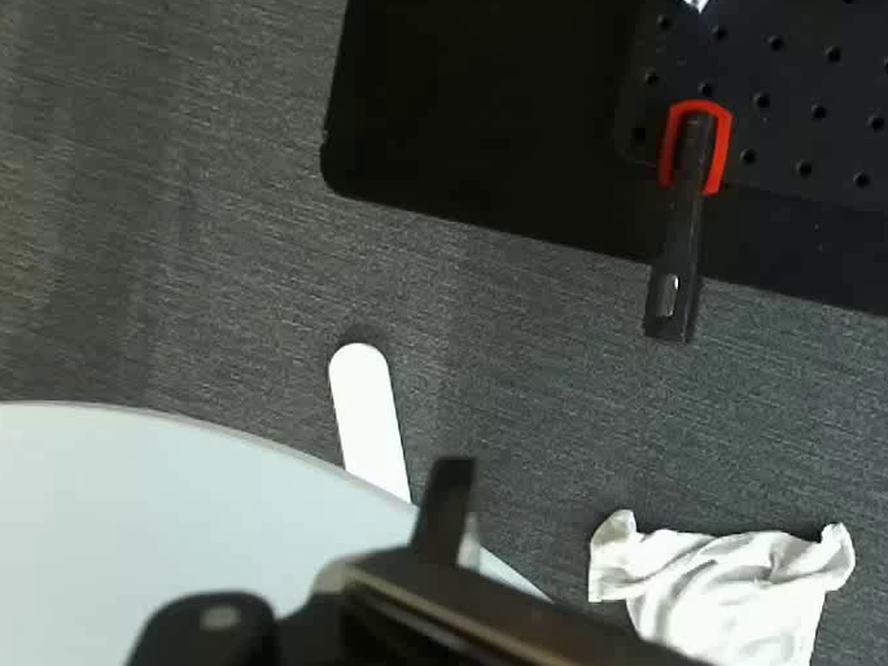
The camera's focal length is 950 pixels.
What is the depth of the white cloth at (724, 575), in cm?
122.8
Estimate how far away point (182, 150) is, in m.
1.35
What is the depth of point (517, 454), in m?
1.31
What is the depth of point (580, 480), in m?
1.29
